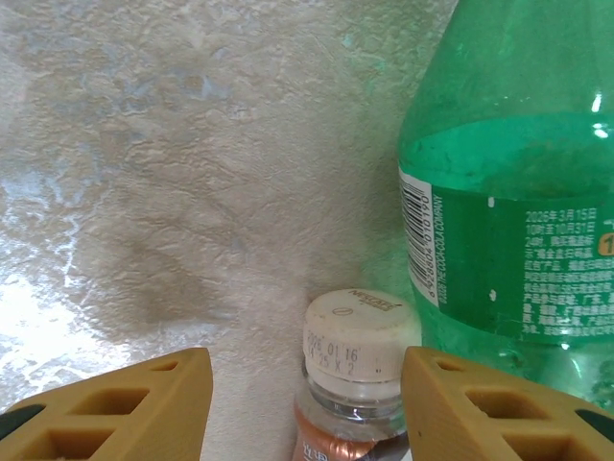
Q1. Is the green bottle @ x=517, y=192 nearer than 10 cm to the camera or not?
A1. yes

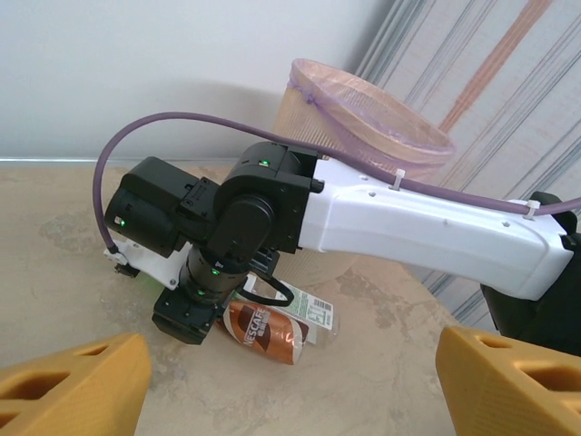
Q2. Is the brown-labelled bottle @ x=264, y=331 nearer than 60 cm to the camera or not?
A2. yes

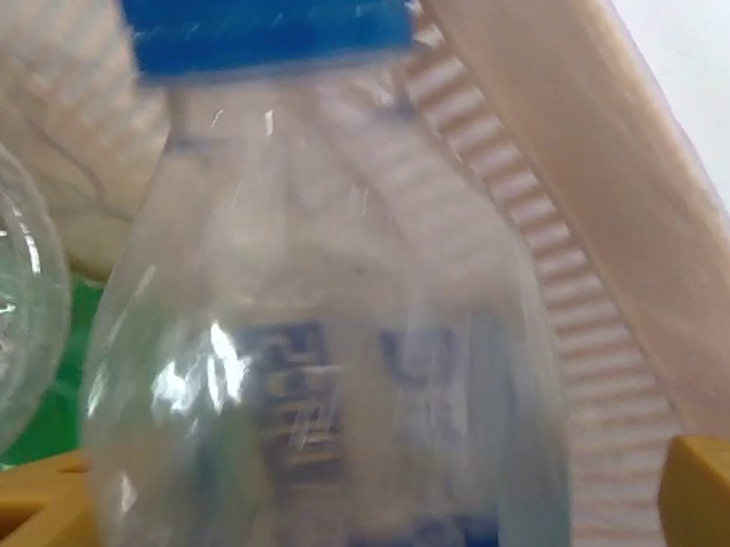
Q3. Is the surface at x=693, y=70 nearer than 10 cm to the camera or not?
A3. no

